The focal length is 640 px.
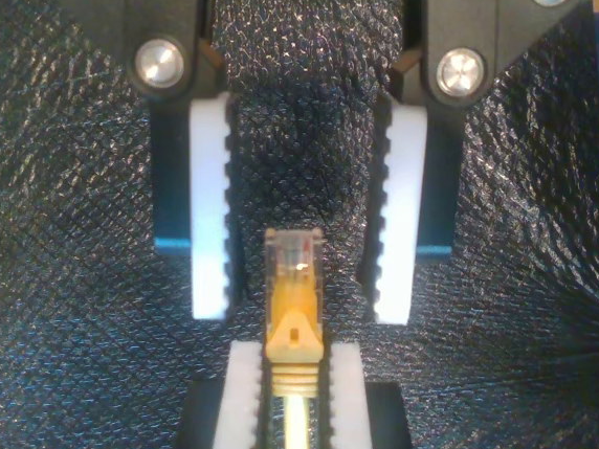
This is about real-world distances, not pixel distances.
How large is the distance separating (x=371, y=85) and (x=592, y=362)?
248 millimetres

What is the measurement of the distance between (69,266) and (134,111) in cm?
11.7

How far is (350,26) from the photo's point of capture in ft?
1.52

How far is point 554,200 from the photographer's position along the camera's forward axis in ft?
1.50

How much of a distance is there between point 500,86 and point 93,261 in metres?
0.32

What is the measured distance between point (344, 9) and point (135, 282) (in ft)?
0.80

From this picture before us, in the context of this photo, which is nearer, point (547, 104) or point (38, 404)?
point (38, 404)

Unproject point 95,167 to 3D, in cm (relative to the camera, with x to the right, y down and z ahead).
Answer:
(-14.3, -4.0, 45.0)

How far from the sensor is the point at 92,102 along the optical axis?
454mm

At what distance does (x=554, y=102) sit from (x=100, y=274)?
1.138 feet

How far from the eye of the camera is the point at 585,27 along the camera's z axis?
0.47 m

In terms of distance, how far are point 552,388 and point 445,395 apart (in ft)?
0.24

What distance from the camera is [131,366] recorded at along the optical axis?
436 mm

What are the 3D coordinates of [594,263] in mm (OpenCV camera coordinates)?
(209, 27, 455)

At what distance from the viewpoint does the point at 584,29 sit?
475 mm

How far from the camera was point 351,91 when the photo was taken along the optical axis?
0.46 meters

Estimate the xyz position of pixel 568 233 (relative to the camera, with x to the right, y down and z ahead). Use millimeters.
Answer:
(191, 7, 456)

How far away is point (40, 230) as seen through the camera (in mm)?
446

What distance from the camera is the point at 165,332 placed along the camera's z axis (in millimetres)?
439
